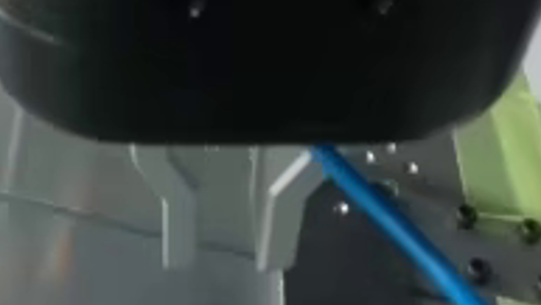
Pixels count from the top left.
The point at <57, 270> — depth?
28.2 cm from the camera.
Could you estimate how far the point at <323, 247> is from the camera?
32.6 cm or so.
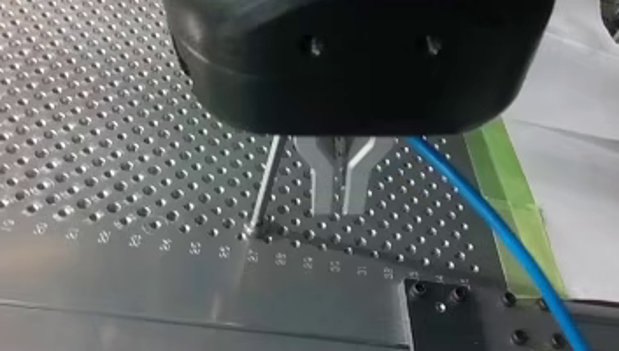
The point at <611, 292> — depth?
42.8 cm from the camera.
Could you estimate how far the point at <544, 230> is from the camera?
45.5 cm or so.
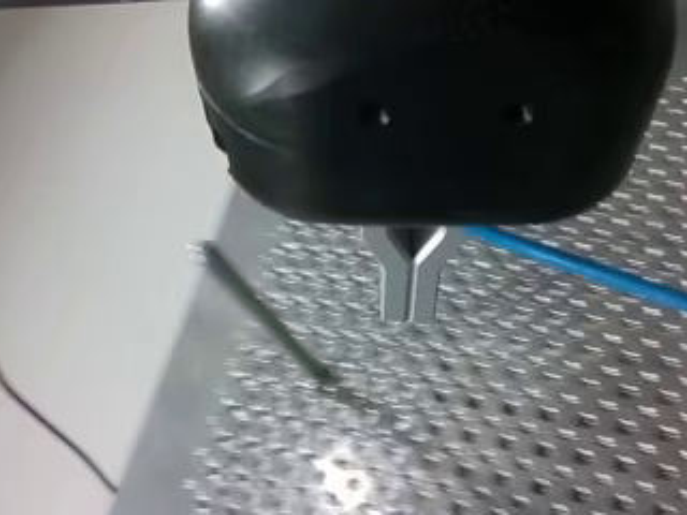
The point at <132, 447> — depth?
42.5 cm from the camera.
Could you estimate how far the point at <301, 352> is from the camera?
37.7 cm or so.
